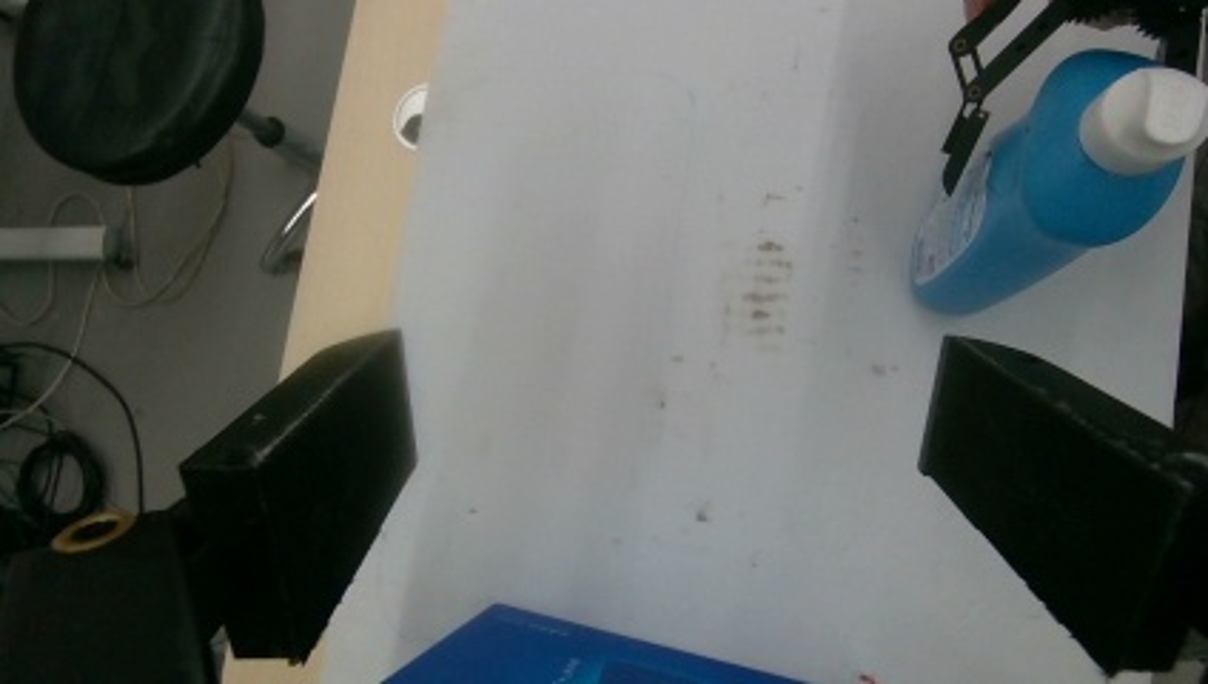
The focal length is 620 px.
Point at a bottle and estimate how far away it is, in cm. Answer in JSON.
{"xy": [1066, 186], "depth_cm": 22.6}
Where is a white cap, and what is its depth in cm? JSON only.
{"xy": [1143, 129], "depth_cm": 19.6}
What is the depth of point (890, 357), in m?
0.385
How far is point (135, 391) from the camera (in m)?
1.253
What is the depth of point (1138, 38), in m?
0.379
